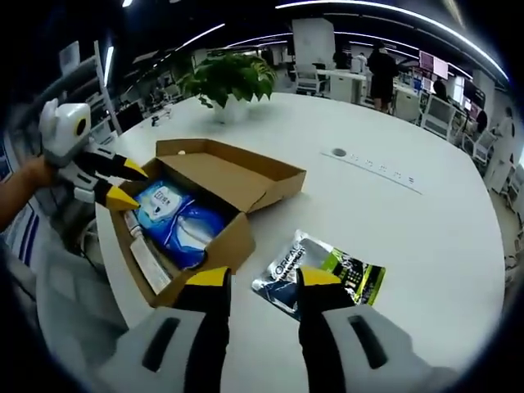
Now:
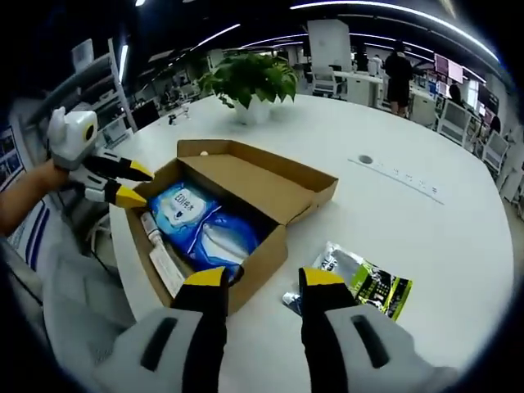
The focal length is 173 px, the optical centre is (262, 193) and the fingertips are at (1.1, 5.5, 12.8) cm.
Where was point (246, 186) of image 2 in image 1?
[217, 180]
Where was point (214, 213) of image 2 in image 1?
[188, 207]
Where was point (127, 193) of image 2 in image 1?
[116, 195]
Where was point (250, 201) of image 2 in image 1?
[219, 193]
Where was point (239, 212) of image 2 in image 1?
[209, 204]
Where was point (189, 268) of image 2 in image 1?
[165, 258]
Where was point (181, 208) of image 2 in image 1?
[159, 204]
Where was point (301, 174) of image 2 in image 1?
[269, 167]
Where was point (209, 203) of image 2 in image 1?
[183, 198]
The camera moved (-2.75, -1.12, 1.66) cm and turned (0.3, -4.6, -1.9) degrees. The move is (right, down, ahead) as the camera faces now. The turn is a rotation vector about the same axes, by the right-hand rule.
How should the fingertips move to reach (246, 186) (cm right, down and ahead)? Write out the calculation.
In image 1: (217, 180)
Lens distortion: too large to triangulate
Depth: about 26.7 cm
Right of the camera = (x - centre x) * depth / focal length = (246 - 262) * 26.7 / 173 = -2.5 cm
Down from the camera = (y - centre y) * depth / focal length = (186 - 193) * 26.7 / 173 = -1.1 cm
From the fingertips = (right, down, depth) - fingertips = (-2.5, -1.1, 26.7) - (1.1, 5.5, 12.8) = (-3.6, -6.6, 13.9) cm
Between the fingers? no
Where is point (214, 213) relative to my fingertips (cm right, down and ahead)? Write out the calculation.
In image 1: (188, 207)
Lens distortion: too large to triangulate
Depth: about 25.6 cm
Right of the camera: about -7.3 cm
Down from the camera: about 3.1 cm
From the fingertips = (right, down, depth) - fingertips = (-7.3, 3.1, 25.6) - (1.1, 5.5, 12.8) = (-8.4, -2.4, 12.8) cm
Between the fingers? no
